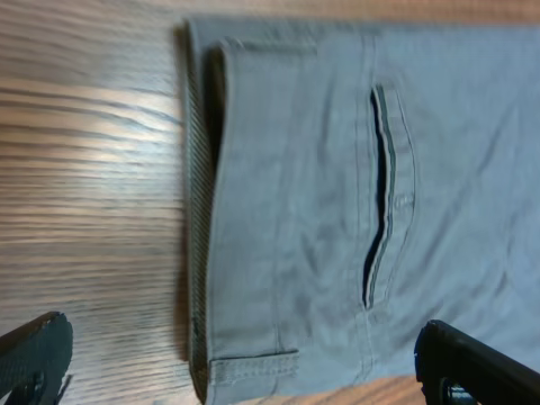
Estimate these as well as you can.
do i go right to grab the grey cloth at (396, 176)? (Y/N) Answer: Y.
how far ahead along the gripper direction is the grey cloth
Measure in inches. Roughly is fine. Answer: 5 inches.
